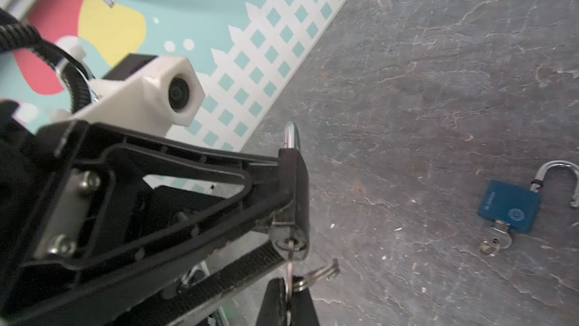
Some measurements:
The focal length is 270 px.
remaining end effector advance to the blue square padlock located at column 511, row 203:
13 centimeters.
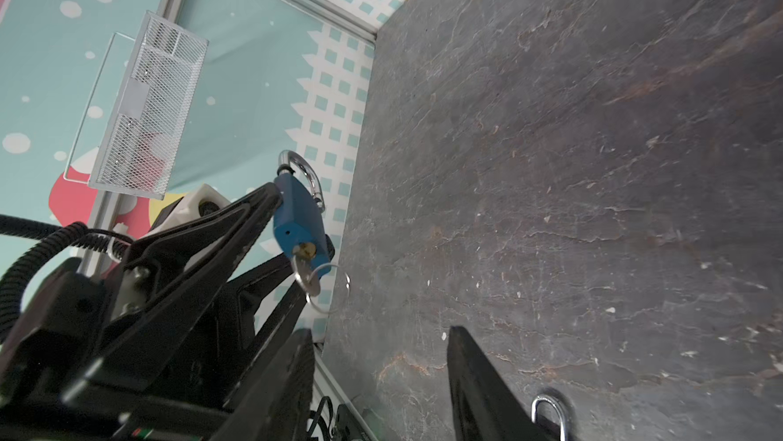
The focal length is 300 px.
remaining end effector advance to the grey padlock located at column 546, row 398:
7 centimeters.
